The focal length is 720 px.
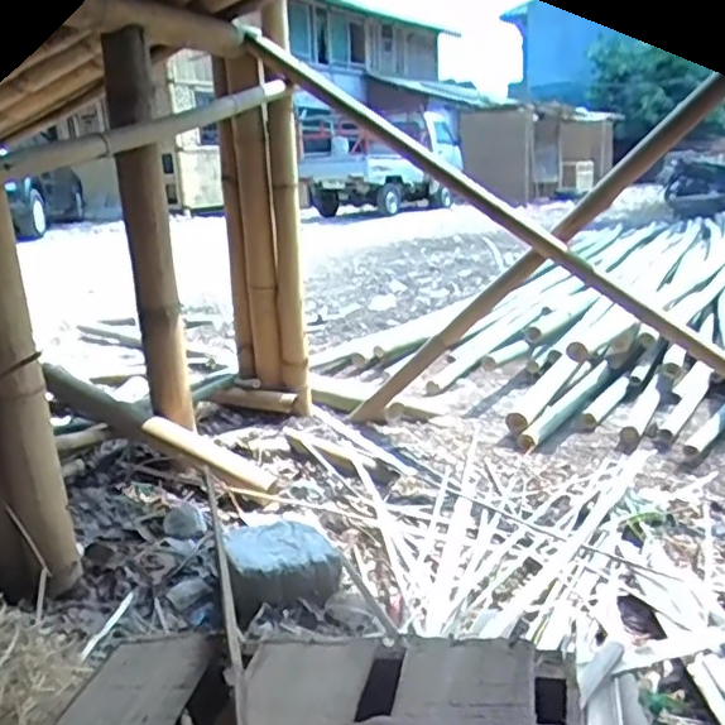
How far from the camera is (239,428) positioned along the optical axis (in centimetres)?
217.2

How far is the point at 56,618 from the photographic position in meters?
1.251

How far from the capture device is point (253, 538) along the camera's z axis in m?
1.386

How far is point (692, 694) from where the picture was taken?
1139 millimetres

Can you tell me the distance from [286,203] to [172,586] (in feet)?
3.816

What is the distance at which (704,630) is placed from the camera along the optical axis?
125.5 centimetres

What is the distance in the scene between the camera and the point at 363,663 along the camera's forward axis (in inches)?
21.91

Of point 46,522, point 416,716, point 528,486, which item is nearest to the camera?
point 416,716

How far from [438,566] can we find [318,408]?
0.932 metres

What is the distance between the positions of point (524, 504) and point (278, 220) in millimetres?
1078

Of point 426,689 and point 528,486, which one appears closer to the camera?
point 426,689

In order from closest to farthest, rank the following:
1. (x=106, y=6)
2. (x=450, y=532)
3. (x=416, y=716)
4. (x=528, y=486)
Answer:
(x=416, y=716)
(x=106, y=6)
(x=450, y=532)
(x=528, y=486)

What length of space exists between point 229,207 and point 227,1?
1.919 feet

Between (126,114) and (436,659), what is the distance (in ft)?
4.550

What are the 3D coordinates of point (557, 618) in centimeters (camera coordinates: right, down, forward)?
(34.5, 45.3, 127.1)

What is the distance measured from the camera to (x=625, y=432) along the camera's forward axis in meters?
2.265

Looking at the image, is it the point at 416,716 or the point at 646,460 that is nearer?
the point at 416,716

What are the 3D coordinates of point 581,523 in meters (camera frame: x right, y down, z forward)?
(0.515, 0.378, 1.688)

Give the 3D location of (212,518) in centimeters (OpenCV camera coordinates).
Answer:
(-34.0, 35.4, 163.1)

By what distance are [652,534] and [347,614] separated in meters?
0.784

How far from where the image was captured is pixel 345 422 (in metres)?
2.250

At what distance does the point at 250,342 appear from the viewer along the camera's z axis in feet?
7.347

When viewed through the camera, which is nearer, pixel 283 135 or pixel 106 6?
pixel 106 6
